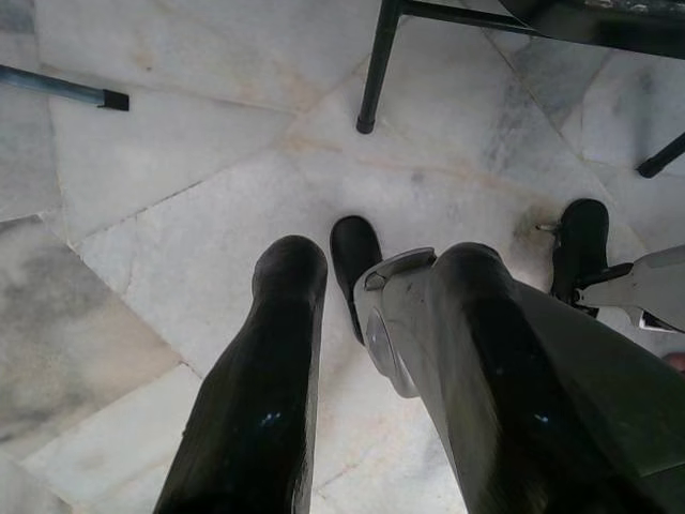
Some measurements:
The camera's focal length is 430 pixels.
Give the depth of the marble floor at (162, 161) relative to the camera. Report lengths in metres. 0.571 metres
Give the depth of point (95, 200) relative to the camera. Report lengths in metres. 0.571 metres
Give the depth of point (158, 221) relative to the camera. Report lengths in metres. 0.579 metres
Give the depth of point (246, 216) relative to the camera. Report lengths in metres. 0.586 metres
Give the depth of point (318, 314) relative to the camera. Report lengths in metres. 0.085 metres
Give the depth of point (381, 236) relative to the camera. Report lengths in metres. 0.600 metres
